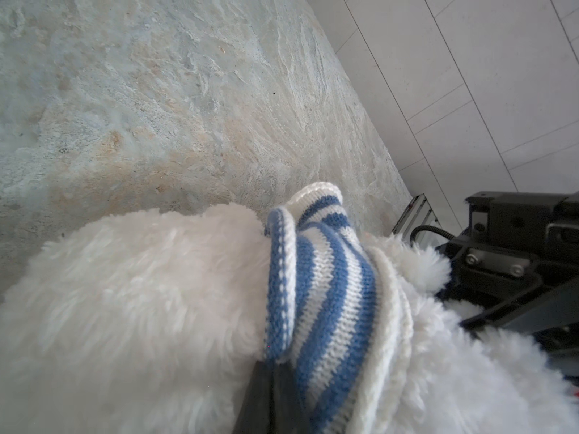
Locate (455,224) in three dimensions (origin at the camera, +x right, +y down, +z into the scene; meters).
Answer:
(0.435, 0.022, 0.677)

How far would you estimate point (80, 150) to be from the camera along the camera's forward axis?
21.4cm

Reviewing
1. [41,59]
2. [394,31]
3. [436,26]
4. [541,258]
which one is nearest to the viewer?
[541,258]

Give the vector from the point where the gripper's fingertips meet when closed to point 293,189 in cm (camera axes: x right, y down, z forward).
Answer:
(1.2, -9.4, 28.7)

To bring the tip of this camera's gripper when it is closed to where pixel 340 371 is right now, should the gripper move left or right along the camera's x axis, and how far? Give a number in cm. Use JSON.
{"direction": "right", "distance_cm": 2.4}

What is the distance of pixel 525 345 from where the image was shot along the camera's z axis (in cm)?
11.1

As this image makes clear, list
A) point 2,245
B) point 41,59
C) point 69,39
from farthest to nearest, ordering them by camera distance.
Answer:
point 69,39 > point 41,59 > point 2,245

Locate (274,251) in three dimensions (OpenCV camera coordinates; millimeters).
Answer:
(-6, 13, 91)

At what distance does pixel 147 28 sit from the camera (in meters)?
0.299

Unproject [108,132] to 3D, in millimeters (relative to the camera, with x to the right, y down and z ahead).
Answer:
(-182, -79, 234)

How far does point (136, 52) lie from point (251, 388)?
0.352 meters

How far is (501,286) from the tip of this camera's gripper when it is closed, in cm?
13.5

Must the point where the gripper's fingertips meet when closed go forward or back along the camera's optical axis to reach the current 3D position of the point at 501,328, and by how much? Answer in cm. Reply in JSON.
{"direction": "forward", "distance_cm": 2.6}

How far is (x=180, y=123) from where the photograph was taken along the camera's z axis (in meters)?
0.288

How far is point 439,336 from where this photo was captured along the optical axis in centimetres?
8.8

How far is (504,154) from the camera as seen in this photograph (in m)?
0.569

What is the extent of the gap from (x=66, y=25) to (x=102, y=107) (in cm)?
8.7

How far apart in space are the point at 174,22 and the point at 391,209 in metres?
0.499

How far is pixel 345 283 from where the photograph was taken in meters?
0.089

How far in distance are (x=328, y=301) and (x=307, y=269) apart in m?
0.013

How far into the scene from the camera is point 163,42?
309 mm

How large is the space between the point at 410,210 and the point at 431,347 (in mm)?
578

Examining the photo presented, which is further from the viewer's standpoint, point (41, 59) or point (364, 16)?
point (364, 16)

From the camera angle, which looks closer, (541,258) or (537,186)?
(541,258)

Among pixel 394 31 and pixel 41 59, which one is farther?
pixel 394 31

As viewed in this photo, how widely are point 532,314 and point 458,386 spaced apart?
69 millimetres

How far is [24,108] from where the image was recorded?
0.646 feet
